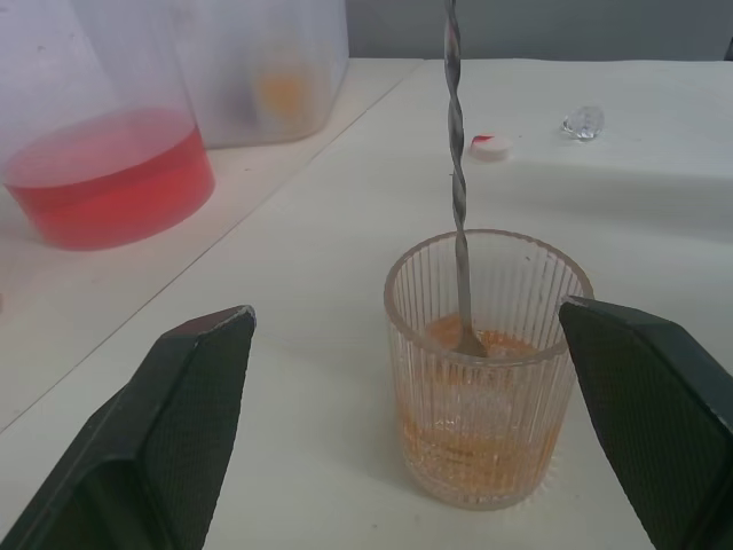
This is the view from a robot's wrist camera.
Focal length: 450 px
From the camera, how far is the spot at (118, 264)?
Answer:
Around 37.0 cm.
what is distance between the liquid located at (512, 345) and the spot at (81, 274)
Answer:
They're about 34.4 cm apart.
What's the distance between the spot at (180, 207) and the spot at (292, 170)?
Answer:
Best guess: 12.1 cm.
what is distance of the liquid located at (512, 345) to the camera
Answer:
It's about 19.0 cm away.
